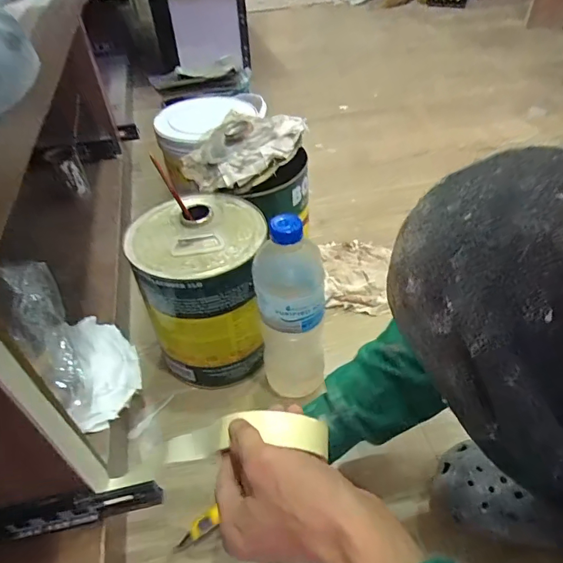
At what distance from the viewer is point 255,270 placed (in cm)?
46.9

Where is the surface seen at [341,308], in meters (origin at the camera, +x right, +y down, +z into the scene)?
(0.095, 0.043, 0.694)

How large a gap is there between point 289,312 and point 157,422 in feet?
0.816

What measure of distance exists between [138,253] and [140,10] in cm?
111.5

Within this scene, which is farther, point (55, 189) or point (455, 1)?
point (455, 1)

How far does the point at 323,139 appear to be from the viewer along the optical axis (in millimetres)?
1145

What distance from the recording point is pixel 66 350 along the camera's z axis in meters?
0.507

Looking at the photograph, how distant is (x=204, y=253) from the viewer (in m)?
0.500

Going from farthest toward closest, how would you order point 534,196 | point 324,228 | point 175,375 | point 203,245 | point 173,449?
point 324,228
point 175,375
point 203,245
point 173,449
point 534,196

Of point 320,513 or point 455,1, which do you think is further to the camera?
point 455,1

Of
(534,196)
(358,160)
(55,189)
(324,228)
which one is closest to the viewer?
(534,196)

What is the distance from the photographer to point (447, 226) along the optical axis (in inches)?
7.58

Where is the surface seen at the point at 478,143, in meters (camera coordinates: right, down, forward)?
(0.688, -0.481, 1.553)

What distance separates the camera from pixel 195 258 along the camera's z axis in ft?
1.626

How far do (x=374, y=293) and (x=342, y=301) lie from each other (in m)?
0.052

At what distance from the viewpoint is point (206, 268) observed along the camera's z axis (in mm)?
480

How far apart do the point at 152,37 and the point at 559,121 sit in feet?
4.431

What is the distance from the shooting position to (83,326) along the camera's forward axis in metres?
0.574

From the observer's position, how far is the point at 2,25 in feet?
1.029

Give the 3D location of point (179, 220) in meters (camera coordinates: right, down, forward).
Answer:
(-0.125, -0.073, 0.544)

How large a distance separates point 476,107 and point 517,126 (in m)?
0.209

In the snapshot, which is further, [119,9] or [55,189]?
[119,9]

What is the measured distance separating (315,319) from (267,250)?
0.091 metres
